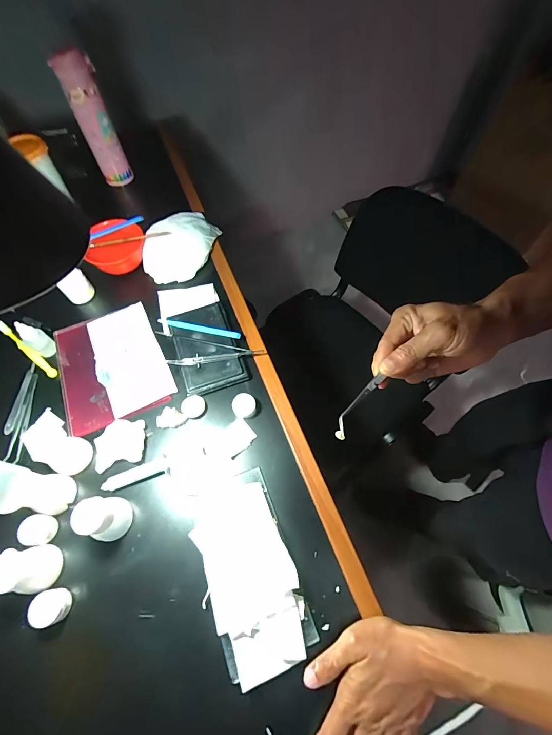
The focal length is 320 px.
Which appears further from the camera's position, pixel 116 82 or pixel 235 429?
pixel 116 82

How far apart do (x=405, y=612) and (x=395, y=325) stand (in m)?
1.036

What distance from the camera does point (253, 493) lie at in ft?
1.392

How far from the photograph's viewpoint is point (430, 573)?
3.360 feet

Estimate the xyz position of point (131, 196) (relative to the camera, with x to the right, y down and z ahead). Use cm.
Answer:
(-37.0, -43.7, 82.7)

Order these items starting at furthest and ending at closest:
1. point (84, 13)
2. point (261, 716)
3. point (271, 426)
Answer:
point (84, 13) > point (271, 426) > point (261, 716)

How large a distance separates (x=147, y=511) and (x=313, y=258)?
1.712 metres

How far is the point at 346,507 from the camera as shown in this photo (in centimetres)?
114.5

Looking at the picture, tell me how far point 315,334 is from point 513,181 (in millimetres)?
1404

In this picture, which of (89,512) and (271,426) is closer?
(89,512)

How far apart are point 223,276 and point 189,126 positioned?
115.0 cm

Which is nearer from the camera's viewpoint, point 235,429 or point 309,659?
point 309,659

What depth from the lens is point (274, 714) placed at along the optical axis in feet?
1.086

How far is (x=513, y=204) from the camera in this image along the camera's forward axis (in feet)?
5.702

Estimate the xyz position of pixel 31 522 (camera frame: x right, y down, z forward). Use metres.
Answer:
(-0.300, 0.190, 0.397)

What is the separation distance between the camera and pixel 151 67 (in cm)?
105.4

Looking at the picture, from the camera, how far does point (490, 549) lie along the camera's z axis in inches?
22.23

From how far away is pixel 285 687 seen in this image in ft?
1.092

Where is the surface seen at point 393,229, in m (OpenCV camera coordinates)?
(0.304, -0.358, 0.839)

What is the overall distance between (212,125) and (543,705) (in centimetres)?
173.1

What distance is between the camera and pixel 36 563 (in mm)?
370

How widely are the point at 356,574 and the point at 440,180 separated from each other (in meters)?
1.835

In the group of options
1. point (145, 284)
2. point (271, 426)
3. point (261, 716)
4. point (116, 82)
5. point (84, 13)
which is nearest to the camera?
point (261, 716)
